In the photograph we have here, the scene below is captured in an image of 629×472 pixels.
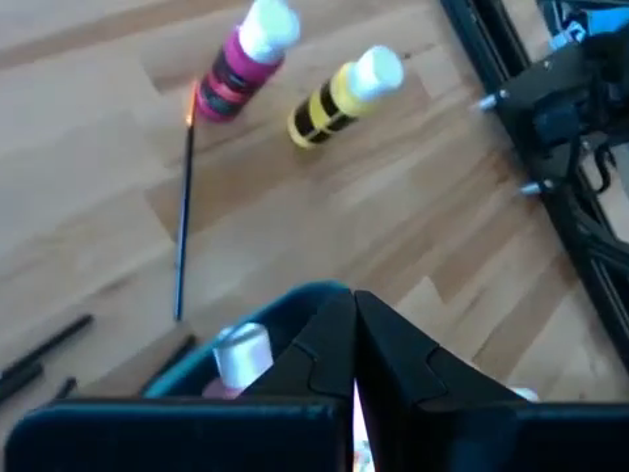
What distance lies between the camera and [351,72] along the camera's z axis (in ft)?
0.86

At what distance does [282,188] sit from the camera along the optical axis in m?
0.32

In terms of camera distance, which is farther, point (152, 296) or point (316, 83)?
point (316, 83)

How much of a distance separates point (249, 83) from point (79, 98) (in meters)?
0.10

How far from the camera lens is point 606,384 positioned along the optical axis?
0.49 m

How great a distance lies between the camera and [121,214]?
0.26 meters

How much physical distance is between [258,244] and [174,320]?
77 mm

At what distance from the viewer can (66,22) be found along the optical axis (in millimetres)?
258

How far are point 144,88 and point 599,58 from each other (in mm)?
399

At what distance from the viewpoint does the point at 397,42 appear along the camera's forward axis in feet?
1.35

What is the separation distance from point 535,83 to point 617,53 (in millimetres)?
85

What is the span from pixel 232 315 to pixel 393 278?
0.14 m

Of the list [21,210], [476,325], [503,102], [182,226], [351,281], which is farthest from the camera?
[503,102]

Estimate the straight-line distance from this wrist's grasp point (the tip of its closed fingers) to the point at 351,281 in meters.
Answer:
0.23

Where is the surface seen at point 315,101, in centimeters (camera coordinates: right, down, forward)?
(0.0, -9.3, 29.4)

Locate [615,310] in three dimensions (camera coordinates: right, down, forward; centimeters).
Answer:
(35.0, 8.6, 49.3)

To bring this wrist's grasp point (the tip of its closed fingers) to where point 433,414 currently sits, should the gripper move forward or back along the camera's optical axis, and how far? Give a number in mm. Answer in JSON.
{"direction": "back", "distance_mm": 57}

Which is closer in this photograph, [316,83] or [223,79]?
[223,79]

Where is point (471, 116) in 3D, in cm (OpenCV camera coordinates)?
(16.5, -12.6, 44.9)

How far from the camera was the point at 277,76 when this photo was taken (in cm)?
33.2

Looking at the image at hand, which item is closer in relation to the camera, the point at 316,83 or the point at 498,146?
the point at 316,83

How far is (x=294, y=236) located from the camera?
315 mm

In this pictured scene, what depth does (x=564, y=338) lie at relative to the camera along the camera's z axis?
46.3 cm

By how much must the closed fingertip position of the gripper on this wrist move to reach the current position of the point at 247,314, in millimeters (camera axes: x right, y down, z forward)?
(-54, 33, 177)

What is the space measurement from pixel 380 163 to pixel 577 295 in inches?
11.99

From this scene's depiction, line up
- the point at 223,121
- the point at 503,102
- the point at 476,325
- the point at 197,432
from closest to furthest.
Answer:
1. the point at 197,432
2. the point at 223,121
3. the point at 476,325
4. the point at 503,102

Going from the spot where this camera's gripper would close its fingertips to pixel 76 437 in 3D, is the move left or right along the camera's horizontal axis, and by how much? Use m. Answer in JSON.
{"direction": "left", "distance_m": 0.028}
